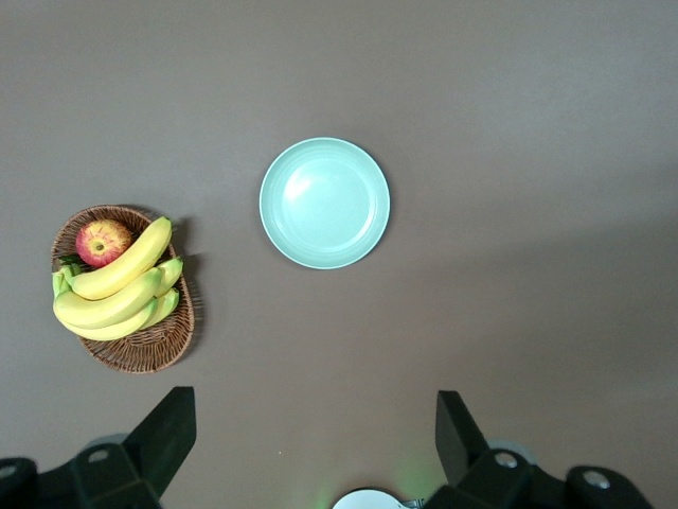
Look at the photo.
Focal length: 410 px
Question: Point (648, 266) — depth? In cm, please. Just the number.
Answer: 66

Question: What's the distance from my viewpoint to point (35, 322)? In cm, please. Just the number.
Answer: 70

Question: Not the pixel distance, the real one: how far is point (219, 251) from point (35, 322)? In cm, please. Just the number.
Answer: 35

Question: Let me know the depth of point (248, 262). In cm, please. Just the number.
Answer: 67

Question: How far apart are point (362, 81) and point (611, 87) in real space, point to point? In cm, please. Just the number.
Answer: 37

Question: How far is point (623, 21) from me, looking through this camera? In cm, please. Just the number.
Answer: 59

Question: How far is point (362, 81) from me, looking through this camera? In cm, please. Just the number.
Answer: 62

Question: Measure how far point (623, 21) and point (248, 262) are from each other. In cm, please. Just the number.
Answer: 67

